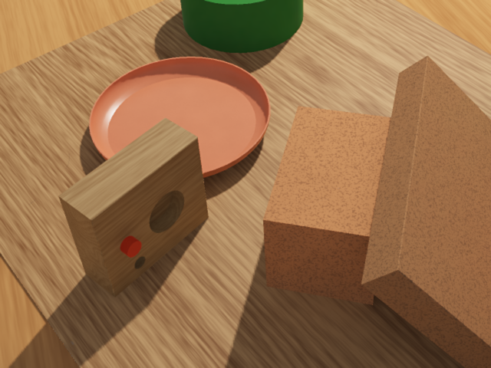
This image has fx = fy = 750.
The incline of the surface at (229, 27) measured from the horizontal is 90 deg.
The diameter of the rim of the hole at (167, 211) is 3.0 cm.
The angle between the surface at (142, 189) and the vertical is 0 deg.
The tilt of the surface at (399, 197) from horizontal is 45 deg.
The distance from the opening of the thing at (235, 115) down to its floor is 1.2 cm.
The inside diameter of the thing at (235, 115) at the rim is 13.4 cm.
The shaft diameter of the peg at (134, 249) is 1.1 cm.
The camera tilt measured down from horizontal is 46 deg.
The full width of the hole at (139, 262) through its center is 0.9 cm.
